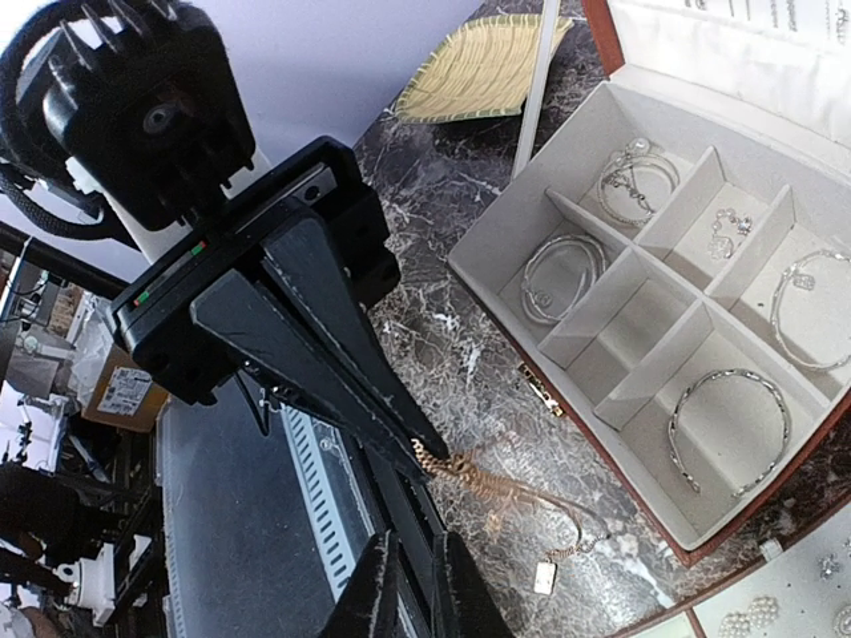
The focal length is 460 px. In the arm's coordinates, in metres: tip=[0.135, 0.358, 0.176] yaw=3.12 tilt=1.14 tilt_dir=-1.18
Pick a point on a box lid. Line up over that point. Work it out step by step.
Box lid: pixel (698, 56)
Spot straight below the gripper: (628, 541)
Error right in the image: about 0.130 m
Error up in the image: about 0.216 m
Image right, in the arm's axes = (cos(yaw), sin(yaw)) = (cos(3.12), sin(3.12)) = (-1.000, 0.022)
Image up, in the arm's axes = (-sin(yaw), cos(yaw)) = (-0.022, -1.000)
Move = error right * image right + error up * image up = 0.130 * (-1.000, 0.022) + 0.216 * (-0.022, -1.000) = (-0.135, -0.213) m
Target = tip + move = (0.135, 0.358) + (-0.135, -0.213) = (0.000, 0.145) m
Length of the move = sqrt((-0.135)^2 + (-0.213)^2) = 0.252 m
Lined up before the move (within 0.02 m)? 0.252 >= 0.02, so no
